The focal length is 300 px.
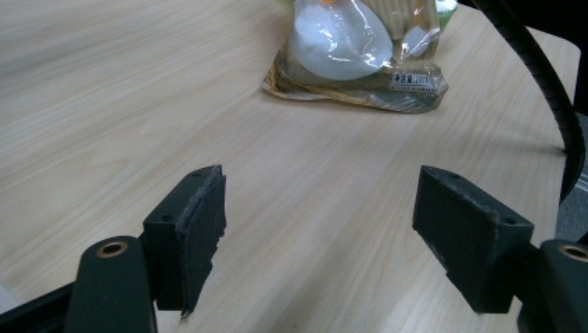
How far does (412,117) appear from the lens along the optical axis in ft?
0.798

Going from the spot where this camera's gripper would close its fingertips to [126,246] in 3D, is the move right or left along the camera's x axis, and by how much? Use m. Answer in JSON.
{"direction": "left", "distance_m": 0.048}

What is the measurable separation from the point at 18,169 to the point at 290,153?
163 millimetres

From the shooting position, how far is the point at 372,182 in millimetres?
197

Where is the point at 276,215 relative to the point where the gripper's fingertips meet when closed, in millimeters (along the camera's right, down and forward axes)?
(-20, 21, 61)

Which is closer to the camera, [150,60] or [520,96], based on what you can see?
[150,60]

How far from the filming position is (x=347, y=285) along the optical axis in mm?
153

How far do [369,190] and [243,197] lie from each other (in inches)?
3.13

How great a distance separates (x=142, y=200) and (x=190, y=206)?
0.368ft

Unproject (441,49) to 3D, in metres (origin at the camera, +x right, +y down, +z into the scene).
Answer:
(0.158, -0.126, 0.321)

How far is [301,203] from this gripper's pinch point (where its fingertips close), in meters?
0.070

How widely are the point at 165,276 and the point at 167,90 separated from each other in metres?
0.196

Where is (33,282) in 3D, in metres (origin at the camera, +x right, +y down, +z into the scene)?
(-0.121, 0.054, 0.139)

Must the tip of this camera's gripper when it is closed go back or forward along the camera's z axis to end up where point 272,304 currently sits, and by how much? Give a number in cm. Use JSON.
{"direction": "forward", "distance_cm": 3.0}

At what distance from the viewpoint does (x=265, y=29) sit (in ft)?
1.013

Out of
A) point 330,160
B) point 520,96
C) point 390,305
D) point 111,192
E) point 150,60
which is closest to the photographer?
point 390,305

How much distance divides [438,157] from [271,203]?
12.7 cm

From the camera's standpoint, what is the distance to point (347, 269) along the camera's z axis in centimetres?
15.8

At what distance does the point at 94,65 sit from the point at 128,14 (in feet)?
0.299

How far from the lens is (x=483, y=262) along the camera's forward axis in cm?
7.1

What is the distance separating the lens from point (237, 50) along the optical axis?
279mm

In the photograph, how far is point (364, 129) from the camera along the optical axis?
228 millimetres

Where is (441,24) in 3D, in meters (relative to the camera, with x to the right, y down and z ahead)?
(0.150, -0.145, 0.305)

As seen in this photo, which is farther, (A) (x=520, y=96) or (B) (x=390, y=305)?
(A) (x=520, y=96)

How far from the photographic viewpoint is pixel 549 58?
0.332 m

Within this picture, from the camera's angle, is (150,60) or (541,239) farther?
(150,60)

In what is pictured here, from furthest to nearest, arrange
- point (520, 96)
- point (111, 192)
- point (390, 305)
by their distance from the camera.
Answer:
1. point (520, 96)
2. point (111, 192)
3. point (390, 305)
